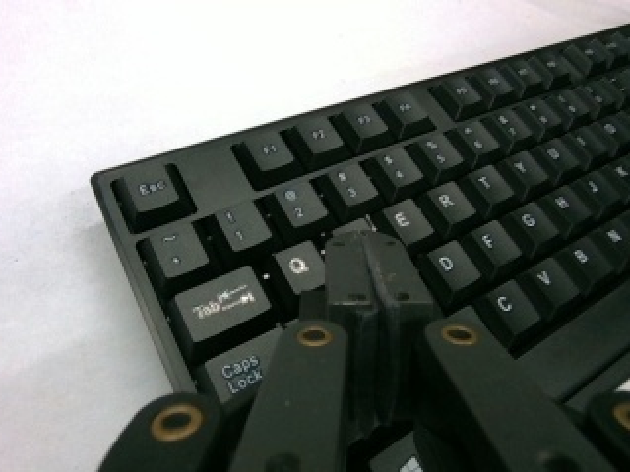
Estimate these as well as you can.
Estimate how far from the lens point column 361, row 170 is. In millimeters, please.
140 mm.
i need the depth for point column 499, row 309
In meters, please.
0.125 m.
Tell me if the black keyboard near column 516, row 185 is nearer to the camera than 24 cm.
Yes.
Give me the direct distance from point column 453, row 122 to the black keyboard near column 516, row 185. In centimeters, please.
3.4 cm.
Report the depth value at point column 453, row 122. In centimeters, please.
16.3 cm.
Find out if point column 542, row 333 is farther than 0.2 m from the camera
No.
